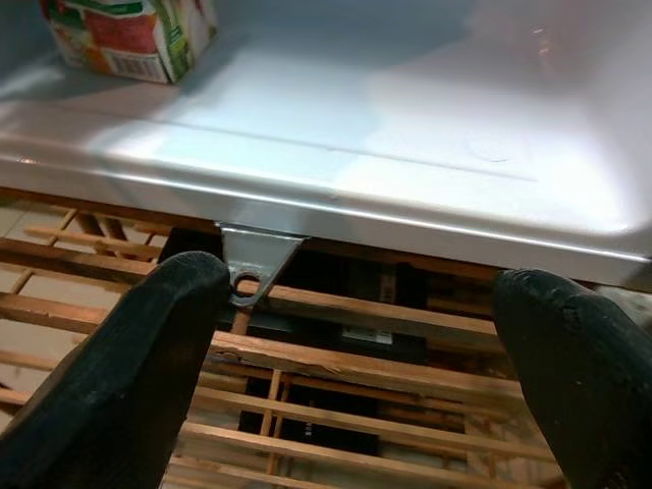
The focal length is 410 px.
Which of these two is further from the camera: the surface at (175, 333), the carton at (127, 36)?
The carton at (127, 36)

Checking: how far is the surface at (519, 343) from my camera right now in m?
0.090 meters

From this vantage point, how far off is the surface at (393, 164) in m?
0.188 meters

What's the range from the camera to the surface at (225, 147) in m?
0.190 meters

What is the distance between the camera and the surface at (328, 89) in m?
0.225 meters

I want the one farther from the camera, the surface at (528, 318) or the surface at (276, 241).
The surface at (276, 241)

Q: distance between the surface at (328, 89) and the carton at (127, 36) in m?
0.104 meters

